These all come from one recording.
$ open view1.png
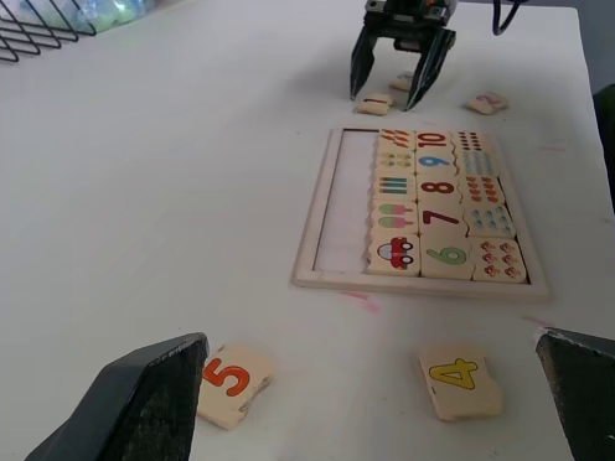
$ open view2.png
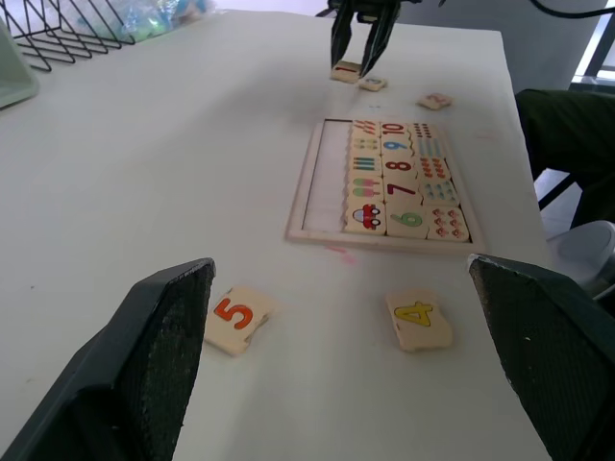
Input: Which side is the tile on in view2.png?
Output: Right.
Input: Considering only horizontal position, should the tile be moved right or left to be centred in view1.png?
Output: Left.
